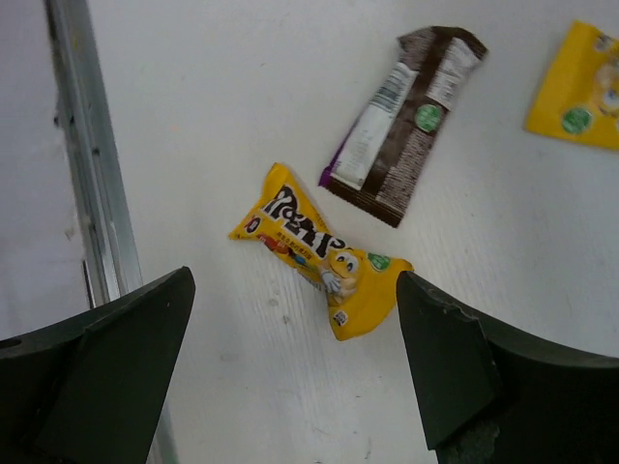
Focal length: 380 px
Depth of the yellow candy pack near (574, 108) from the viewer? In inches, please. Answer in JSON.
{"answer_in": 9.1}
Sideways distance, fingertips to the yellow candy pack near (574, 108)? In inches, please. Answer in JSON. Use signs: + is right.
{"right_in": 6.7}
